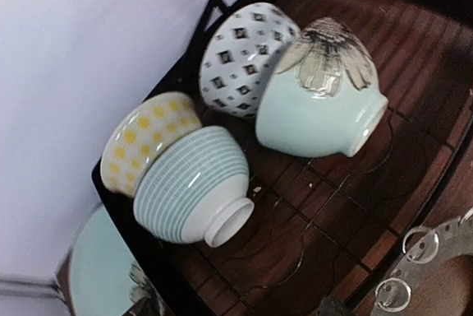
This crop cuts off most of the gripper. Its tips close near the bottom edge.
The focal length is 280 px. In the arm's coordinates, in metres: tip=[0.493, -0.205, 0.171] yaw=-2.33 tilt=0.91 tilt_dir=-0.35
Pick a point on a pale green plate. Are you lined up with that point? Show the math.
Pale green plate: at (101, 266)
Where the gripper would land if lowered vertically: (321, 289)
Gap right in the image ~ -0.278 m
Gap up in the image ~ 0.017 m
Image right, in the arm's axes = (cos(yaw), sin(yaw)) = (cos(-2.33), sin(-2.33)) = (-0.688, -0.725)
Image up, in the arm's axes = (-sin(yaw), cos(yaw)) = (0.725, -0.688)
Move = gap right * image right + gap up * image up = -0.278 * (-0.688, -0.725) + 0.017 * (0.725, -0.688) = (0.204, 0.190) m
New position = tip + move = (0.493, -0.205) + (0.204, 0.190) = (0.697, -0.015) m
Length of the move = sqrt(0.204**2 + 0.190**2) = 0.279 m
Lined up (within 0.02 m)? 0.279 >= 0.02, so no
